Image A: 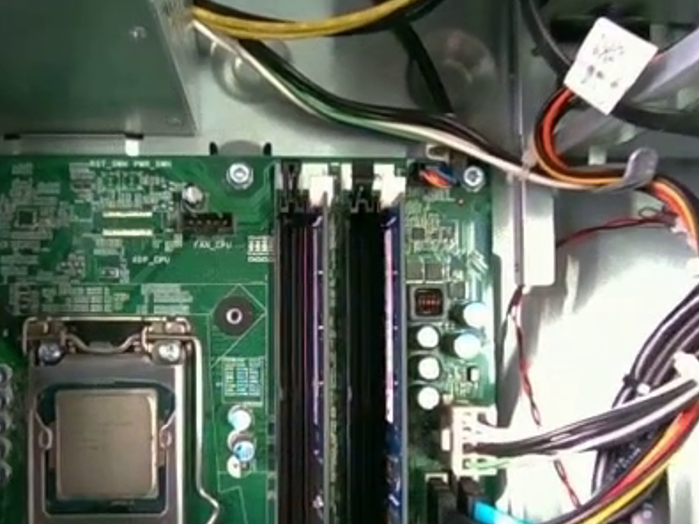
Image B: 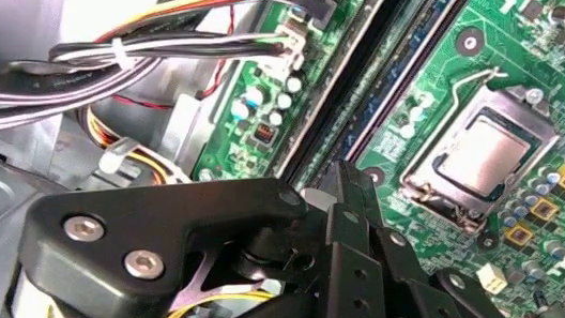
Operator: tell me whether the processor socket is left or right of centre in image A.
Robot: left
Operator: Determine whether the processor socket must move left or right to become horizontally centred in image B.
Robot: left
